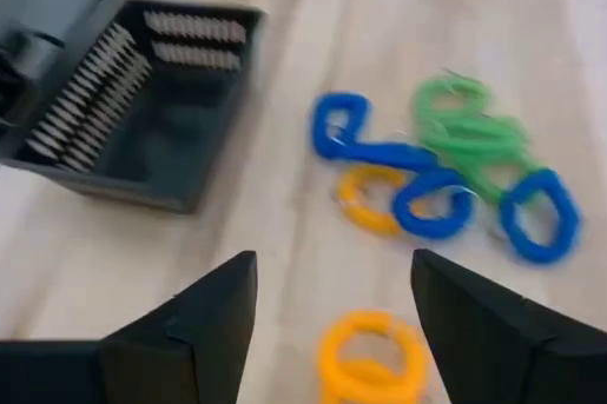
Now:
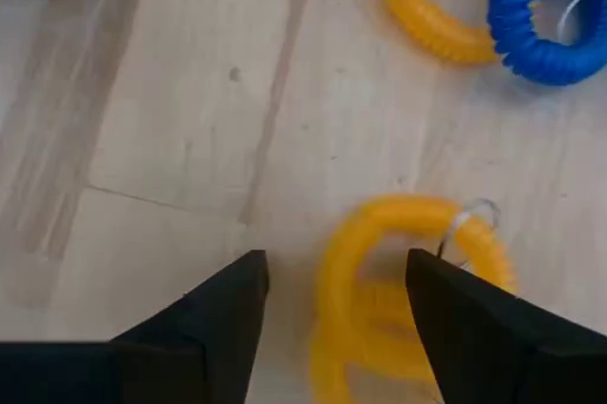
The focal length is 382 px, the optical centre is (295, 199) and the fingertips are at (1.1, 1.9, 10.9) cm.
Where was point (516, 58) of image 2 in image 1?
[412, 228]
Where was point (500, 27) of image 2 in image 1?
[401, 215]
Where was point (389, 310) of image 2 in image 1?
[362, 372]
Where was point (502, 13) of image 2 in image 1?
[400, 209]
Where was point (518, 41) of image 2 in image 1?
[410, 220]
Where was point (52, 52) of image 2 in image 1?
[188, 250]
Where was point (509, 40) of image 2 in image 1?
[406, 220]
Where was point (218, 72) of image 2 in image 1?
[265, 254]
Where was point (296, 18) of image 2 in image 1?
[302, 222]
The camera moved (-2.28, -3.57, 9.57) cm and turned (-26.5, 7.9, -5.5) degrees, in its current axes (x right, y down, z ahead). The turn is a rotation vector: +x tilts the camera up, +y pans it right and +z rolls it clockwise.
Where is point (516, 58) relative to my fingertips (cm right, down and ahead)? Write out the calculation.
Same point in image 1: (412, 228)
Lens distortion: small
Corrected for the turn = (412, 228) rotated by (26.5, -7.9, 5.5) degrees = (367, 55)
Shift in x = 367 − 516 = -149 px
Pixels from centre = 367 − 295 = 72 px
Depth = (focal length × move right − pixels from centre × move ahead) ÷ shift = (382 × (-2.28) − 72 × 9.57) ÷ (-149) = (-870.96 − 689.04) ÷ (-149) = -1560 ÷ (-149) = 10.5 cm
Right of the camera = (x − centre x) × depth ÷ focal length = (516 − 295) × 10.5 ÷ 382 = 6.1 cm
Down from the camera = (y − centre y) × depth ÷ focal length = (58 − 199) × 10.5 ÷ 382 = -3.9 cm
Offset = (right, down, depth) − fingertips = (6.1, -3.9, 10.5) − (1.1, 1.9, 10.9) = (5.0, -5.8, -0.4) cm
Is that point where the fingertips would close? no
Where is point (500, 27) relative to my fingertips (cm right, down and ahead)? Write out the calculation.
Same point in image 1: (401, 215)
Lens distortion: small
Corrected for the turn = (401, 215) rotated by (26.5, -7.9, 5.5) degrees = (359, 39)
Shift in x = 359 − 500 = -141 px
Pixels from centre = 359 − 295 = 64 px
Depth = (focal length × move right − pixels from centre × move ahead) ÷ shift = (382 × (-2.28) − 64 × 9.57) ÷ (-141) = (-870.96 − 612.48) ÷ (-141) = -1483.44 ÷ (-141) = 10.5 cm
Right of the camera = (x − centre x) × depth ÷ focal length = (500 − 295) × 10.5 ÷ 382 = 5.6 cm
Down from the camera = (y − centre y) × depth ÷ focal length = (27 − 199) × 10.5 ÷ 382 = -4.7 cm
Offset = (right, down, depth) − fingertips = (5.6, -4.7, 10.5) − (1.1, 1.9, 10.9) = (4.5, -6.6, -0.4) cm
Is that point where the fingertips would close? no
